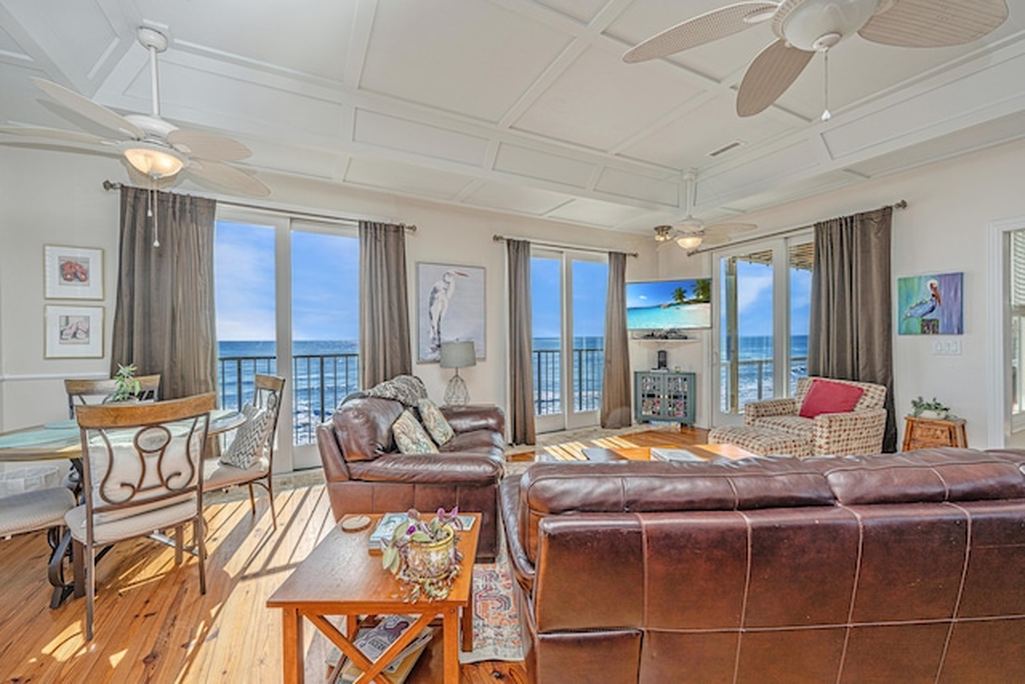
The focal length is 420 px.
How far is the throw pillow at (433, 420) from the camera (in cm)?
321.3
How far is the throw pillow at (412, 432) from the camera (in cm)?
266.0
